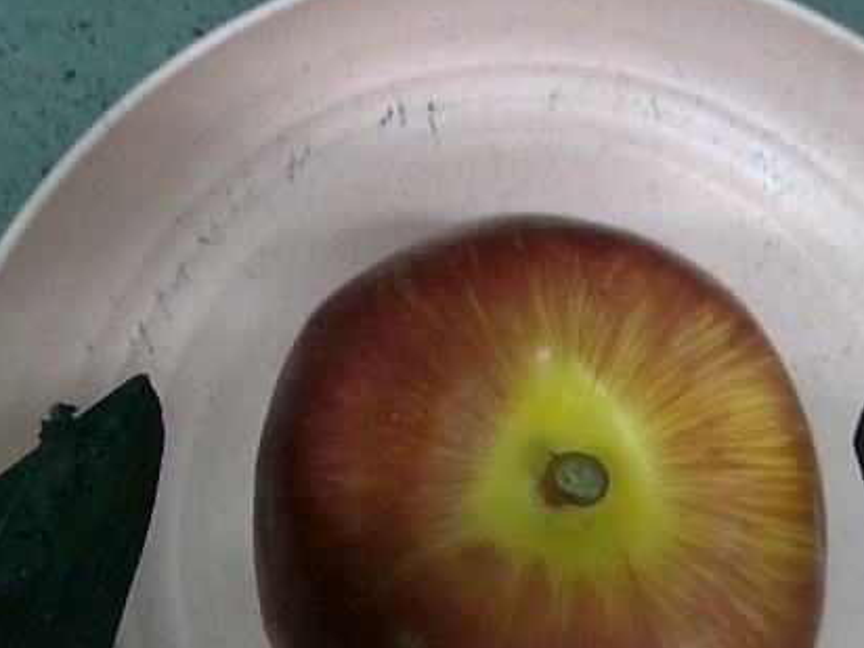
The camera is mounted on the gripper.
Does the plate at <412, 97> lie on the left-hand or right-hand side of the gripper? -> It's left for the plate at <412, 97>.
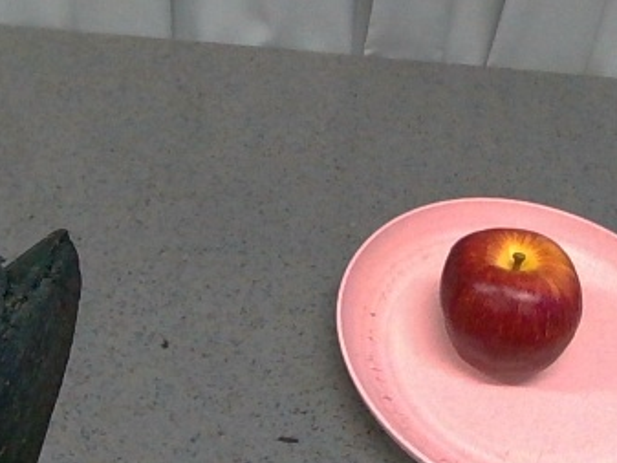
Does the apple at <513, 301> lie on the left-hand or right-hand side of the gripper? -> It's right for the apple at <513, 301>.
